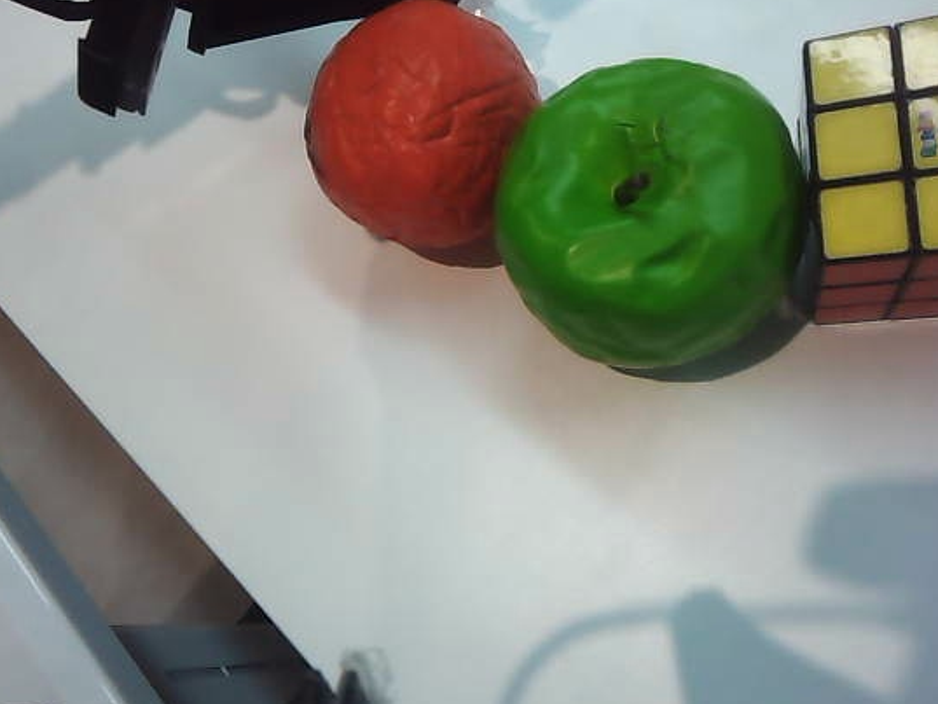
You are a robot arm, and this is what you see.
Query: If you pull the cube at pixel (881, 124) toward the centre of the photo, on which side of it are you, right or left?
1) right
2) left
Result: 2
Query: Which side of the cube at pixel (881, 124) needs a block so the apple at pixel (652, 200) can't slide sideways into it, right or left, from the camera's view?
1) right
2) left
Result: 2
